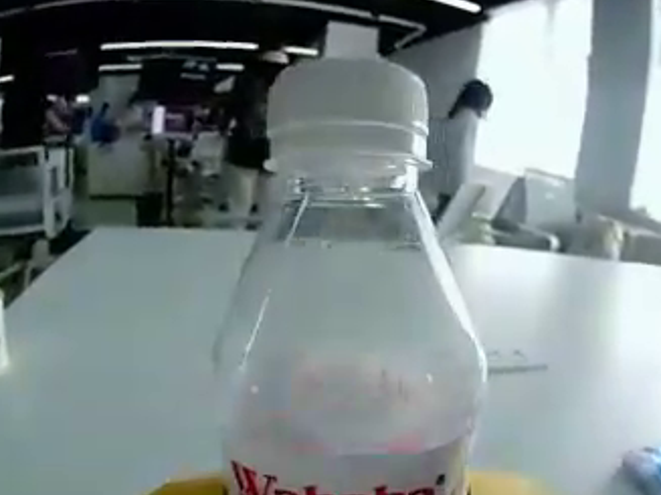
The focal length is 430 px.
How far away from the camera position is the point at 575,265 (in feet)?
3.52

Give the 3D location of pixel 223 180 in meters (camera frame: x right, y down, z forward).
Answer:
(-0.693, -0.443, 2.720)

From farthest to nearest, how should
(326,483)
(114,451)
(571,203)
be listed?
(571,203) > (114,451) > (326,483)

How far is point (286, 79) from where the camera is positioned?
7.9 centimetres

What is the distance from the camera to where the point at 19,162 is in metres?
1.94

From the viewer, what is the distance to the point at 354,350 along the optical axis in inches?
2.67

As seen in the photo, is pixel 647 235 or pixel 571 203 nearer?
pixel 647 235

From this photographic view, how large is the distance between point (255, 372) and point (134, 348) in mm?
431

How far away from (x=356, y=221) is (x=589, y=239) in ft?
7.73

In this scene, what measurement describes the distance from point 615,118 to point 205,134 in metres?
3.11

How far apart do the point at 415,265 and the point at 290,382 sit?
0.096ft

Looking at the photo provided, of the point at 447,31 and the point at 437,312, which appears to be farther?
the point at 447,31

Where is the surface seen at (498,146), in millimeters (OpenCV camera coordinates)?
(1618, -1011, 3881)

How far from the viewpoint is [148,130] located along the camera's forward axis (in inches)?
126.12

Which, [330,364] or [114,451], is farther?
[114,451]

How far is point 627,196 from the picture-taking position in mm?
2371

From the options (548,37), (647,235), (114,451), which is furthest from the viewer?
(548,37)

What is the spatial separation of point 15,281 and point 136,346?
2313 mm

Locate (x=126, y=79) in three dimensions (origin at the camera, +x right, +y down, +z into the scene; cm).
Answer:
(-239.3, -204.6, 441.1)

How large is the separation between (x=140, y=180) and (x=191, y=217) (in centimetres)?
182.5

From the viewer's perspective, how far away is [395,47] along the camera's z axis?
19.089 feet

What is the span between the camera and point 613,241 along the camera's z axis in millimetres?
1866

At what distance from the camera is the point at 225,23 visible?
4846 mm
